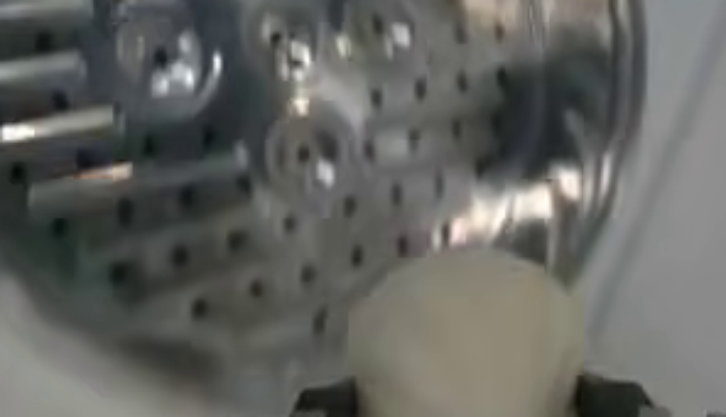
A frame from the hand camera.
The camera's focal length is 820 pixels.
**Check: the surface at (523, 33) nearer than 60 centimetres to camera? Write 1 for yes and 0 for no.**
1

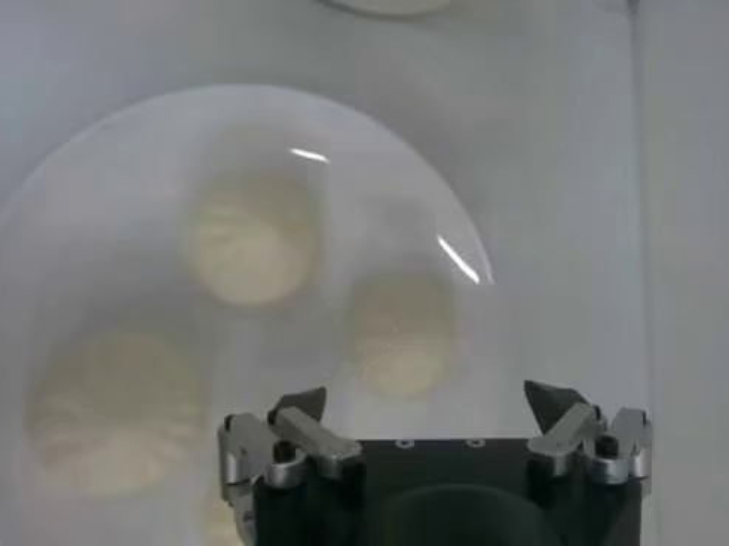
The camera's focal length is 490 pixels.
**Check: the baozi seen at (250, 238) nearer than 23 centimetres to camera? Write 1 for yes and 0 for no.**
0

